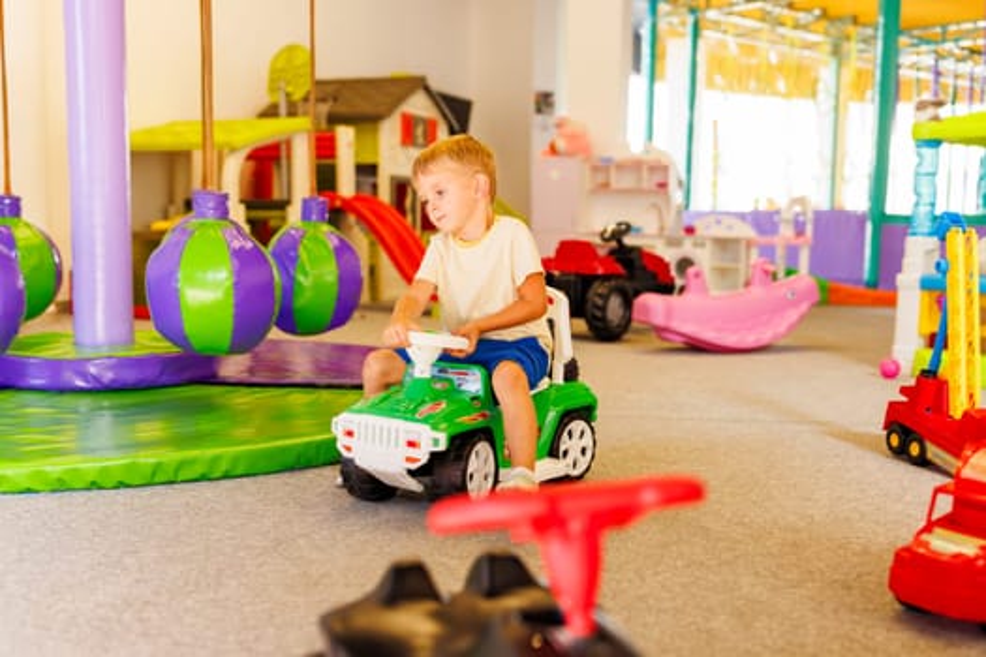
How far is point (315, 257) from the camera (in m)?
2.977
